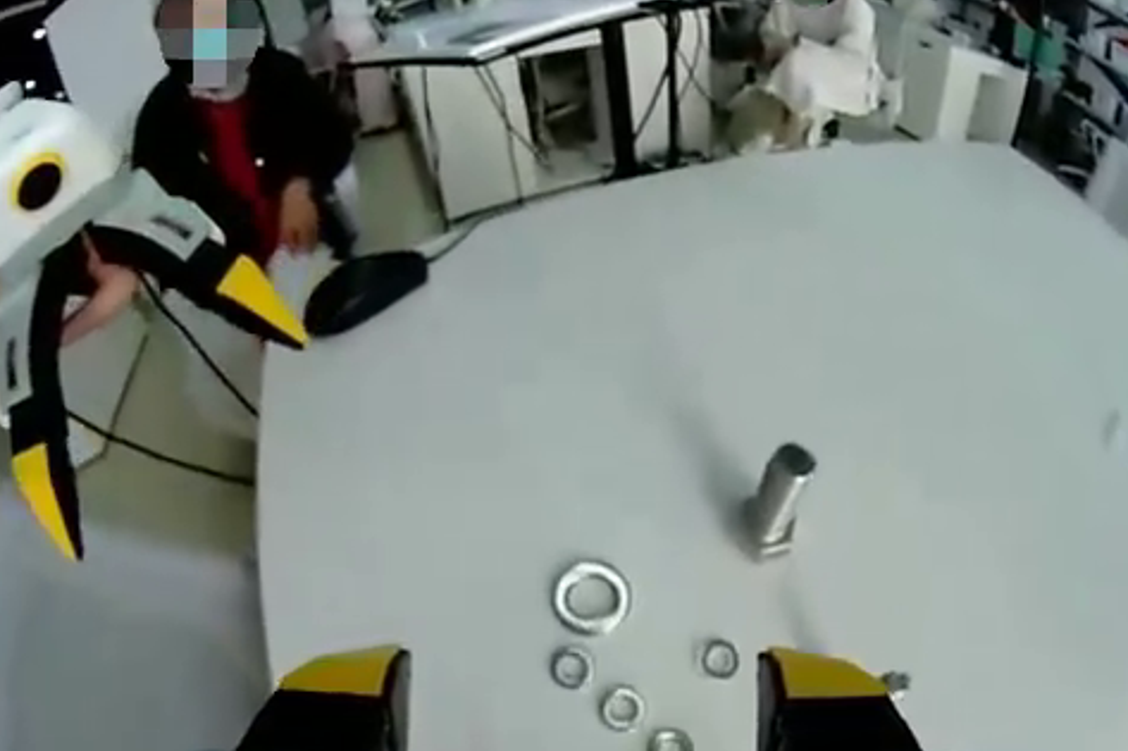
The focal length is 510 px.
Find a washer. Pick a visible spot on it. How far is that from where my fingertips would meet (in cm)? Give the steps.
Where the fingertips would meet: at (573, 667), depth ≈ 12.5 cm
Washer: at (592, 625), depth ≈ 22.1 cm
Ahead = object depth - fingertip depth = 22.1 - 12.5 = 9.6 cm
Right of the fingertips ≈ 1.1 cm
Down from the fingertips ≈ 2.5 cm
Total distance = √(ahead² + right² + down²) = √(9.6² + 1.1² + 2.5²) = 10.0 cm
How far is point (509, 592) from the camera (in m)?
0.236
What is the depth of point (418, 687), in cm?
21.2
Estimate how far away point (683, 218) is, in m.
0.405
